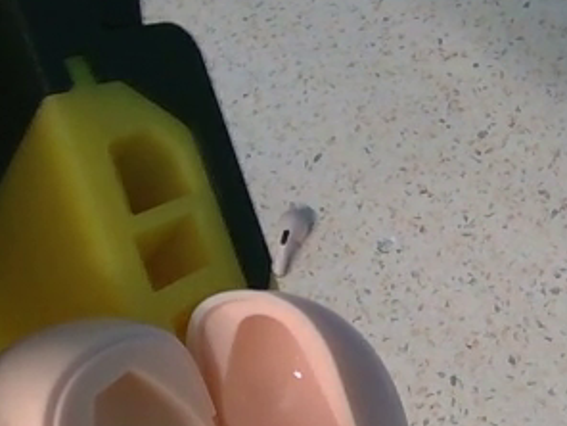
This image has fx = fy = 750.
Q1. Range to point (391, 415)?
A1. Roughly 8.4 centimeters from the viewpoint.

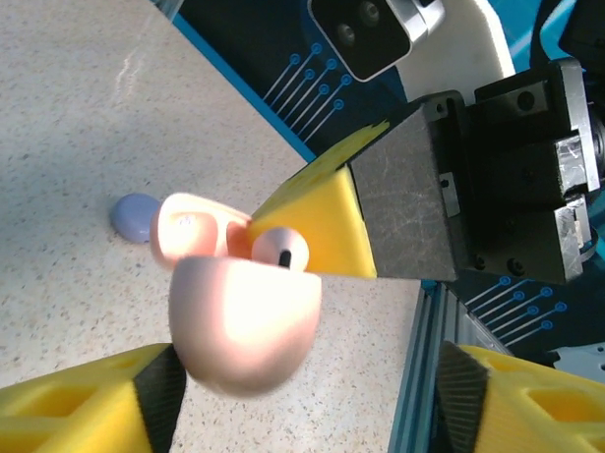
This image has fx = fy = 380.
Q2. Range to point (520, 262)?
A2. Roughly 12.7 centimeters from the viewpoint.

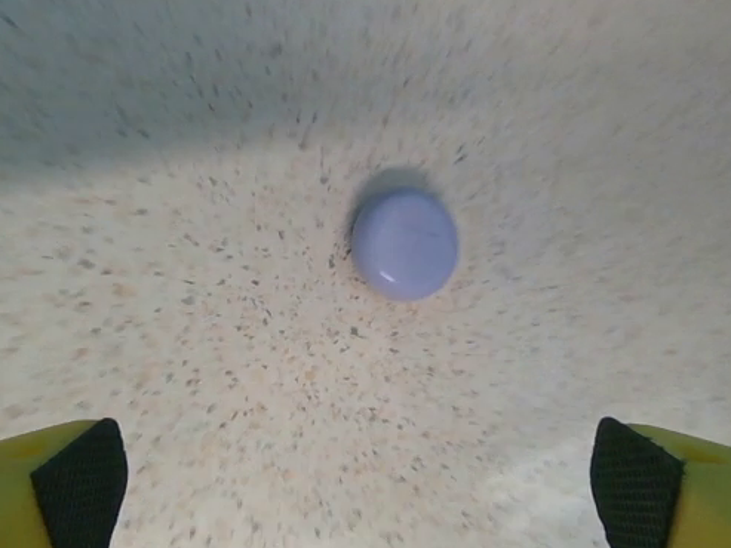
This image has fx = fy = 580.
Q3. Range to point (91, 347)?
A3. Roughly 21.1 centimeters from the viewpoint.

